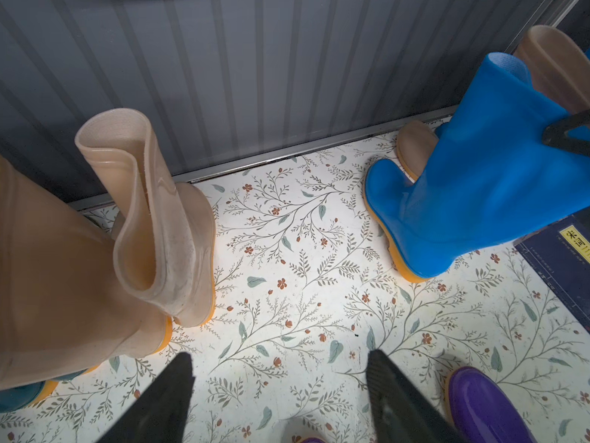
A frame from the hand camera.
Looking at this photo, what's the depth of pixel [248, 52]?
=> 375 mm
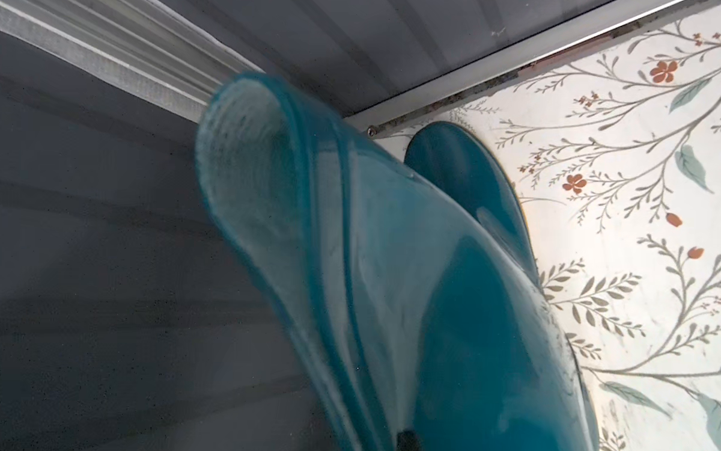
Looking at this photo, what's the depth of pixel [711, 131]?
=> 251 mm
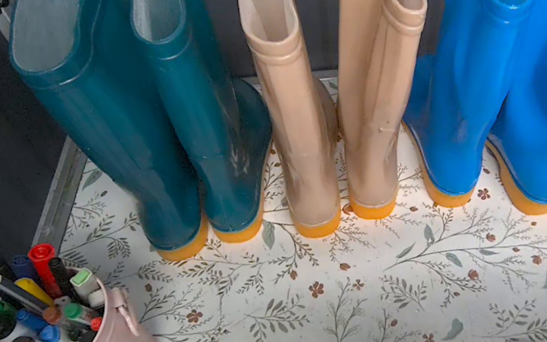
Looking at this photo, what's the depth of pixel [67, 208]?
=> 610 mm
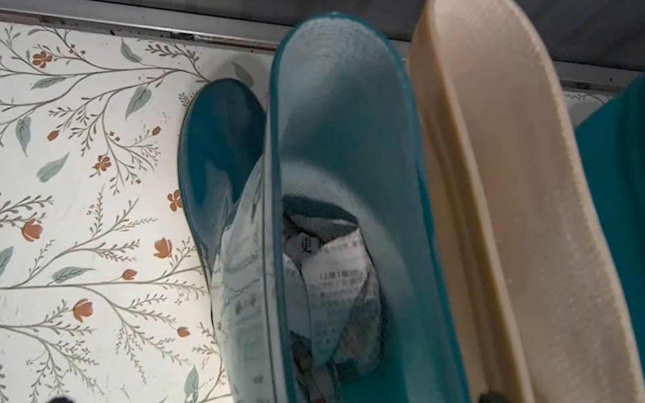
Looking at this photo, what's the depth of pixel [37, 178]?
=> 348 mm
